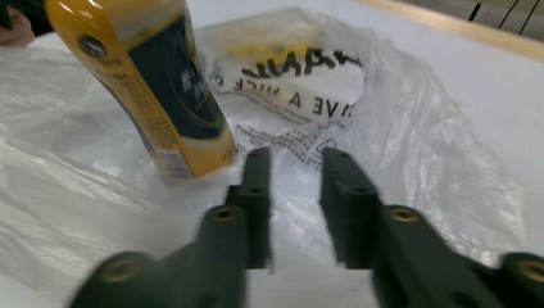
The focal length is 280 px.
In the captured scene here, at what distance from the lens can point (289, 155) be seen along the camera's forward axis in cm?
19.9

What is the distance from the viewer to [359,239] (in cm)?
7.5

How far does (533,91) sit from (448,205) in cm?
14.0

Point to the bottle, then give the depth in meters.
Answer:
[161, 84], 0.140 meters

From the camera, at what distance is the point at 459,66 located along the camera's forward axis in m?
0.249

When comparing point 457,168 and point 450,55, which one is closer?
point 457,168

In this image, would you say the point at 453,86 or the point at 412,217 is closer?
the point at 412,217

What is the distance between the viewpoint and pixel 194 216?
0.184m

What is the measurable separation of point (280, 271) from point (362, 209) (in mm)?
99

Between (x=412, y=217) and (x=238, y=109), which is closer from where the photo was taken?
(x=412, y=217)

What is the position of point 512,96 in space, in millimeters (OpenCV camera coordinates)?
(189, -45, 217)

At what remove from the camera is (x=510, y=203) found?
0.159 meters

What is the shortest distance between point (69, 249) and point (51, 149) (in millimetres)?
103

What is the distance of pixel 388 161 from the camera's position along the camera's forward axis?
0.606 ft

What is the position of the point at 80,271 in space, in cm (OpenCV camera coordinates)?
(-11.5, 7.1, 16.7)

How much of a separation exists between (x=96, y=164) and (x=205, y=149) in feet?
0.344

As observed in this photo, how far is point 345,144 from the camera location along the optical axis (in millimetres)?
197

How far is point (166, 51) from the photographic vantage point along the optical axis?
0.132 m
